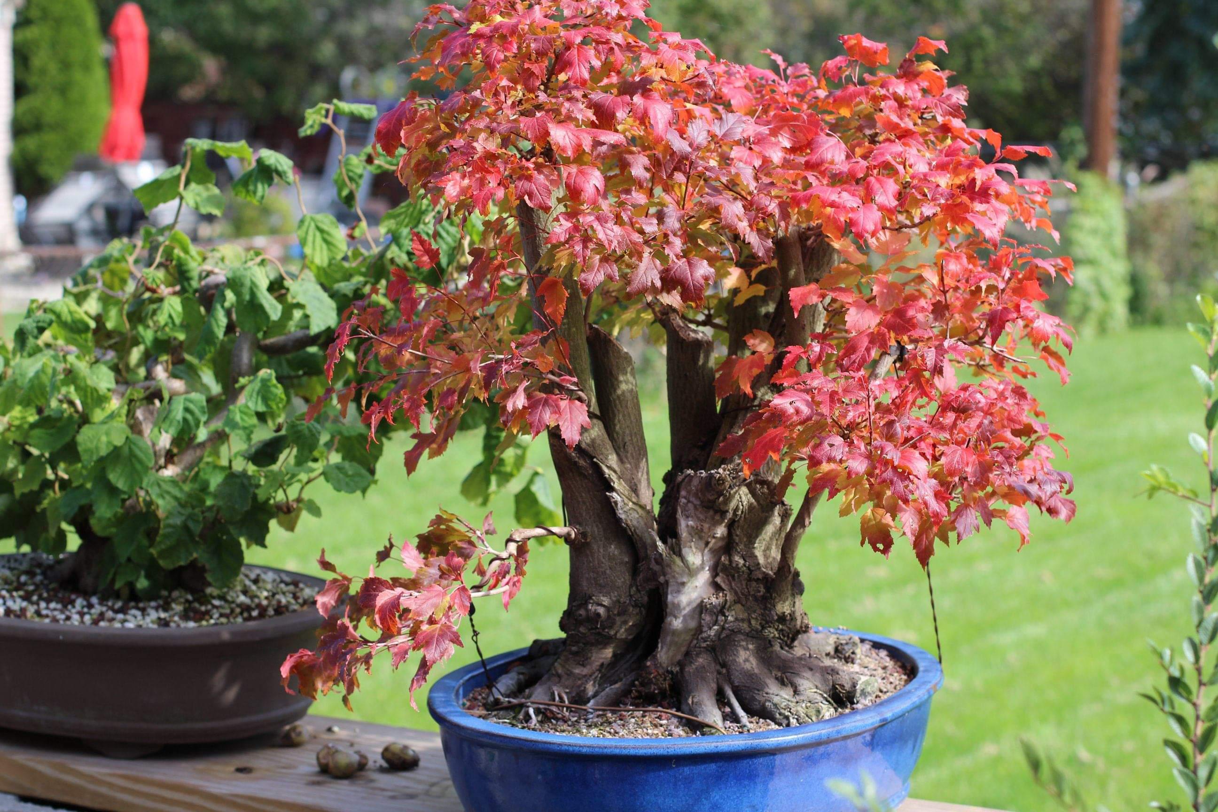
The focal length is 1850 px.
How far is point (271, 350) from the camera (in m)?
1.826
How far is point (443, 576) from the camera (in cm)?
138.6
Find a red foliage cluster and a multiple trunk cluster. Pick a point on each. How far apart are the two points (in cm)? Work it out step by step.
Red foliage cluster: pixel (407, 604), depth ~ 134.8 cm
Multiple trunk cluster: pixel (699, 530), depth ~ 147.9 cm
Gap across the image ~ 22.5 cm
Depth gap = 147.9 - 134.8 = 13.1 cm
Total distance = sqrt(gap across the image**2 + depth gap**2) = sqrt(22.5**2 + 13.1**2) = 26.0 cm
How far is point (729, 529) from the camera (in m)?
1.493
